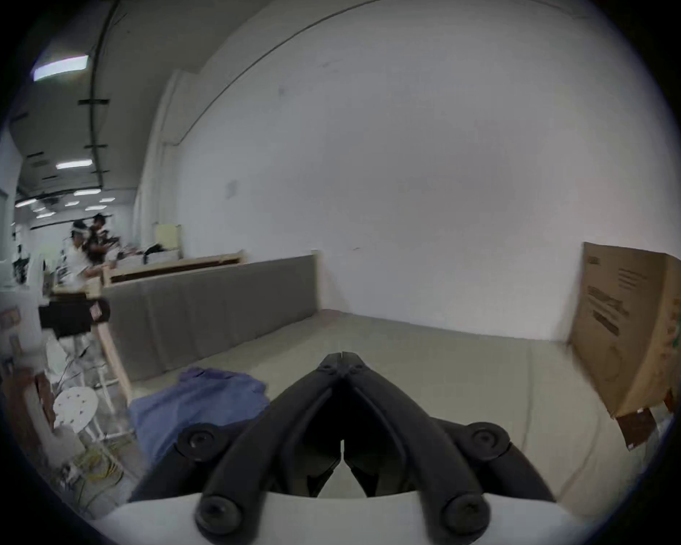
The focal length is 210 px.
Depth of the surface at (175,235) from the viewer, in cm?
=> 283.9 cm
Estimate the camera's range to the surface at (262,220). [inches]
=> 62.1 in
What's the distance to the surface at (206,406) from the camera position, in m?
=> 0.429 m
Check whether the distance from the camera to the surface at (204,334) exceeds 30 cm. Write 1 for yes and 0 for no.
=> 1
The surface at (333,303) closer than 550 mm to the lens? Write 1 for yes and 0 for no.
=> 0
